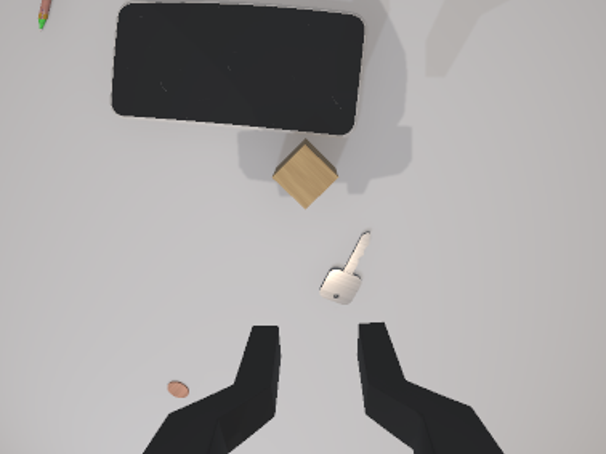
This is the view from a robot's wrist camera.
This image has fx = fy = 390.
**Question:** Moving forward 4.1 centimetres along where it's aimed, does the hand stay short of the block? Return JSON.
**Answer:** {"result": true}

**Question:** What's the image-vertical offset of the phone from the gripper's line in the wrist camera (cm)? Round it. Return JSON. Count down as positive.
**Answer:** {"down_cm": -10}

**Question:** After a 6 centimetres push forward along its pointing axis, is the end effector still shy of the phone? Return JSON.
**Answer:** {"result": true}

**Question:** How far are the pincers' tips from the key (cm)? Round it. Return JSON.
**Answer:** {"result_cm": 11}

